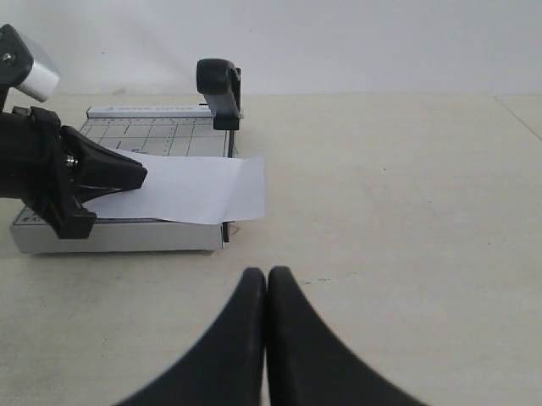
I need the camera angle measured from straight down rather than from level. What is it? roughly 51°
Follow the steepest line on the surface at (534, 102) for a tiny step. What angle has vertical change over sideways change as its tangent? roughly 0°
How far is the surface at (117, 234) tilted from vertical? roughly 3°
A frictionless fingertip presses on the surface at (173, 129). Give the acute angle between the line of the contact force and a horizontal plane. roughly 89°
